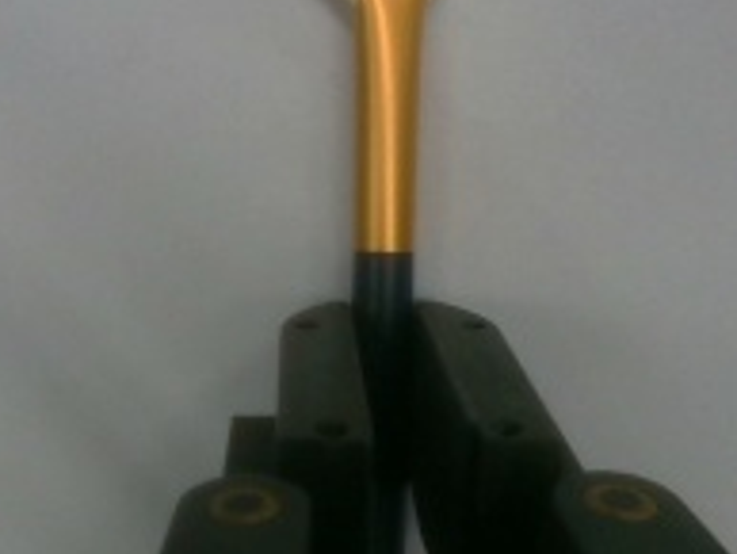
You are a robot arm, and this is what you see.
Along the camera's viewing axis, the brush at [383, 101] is 9.6 centimeters out.
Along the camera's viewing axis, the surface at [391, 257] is 9.7 centimeters out.
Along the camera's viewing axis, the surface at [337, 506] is 7.1 centimeters out.
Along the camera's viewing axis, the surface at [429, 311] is 9.6 centimeters out.
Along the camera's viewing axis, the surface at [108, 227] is 10.9 centimeters out.
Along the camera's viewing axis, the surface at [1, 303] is 10.9 centimeters out.
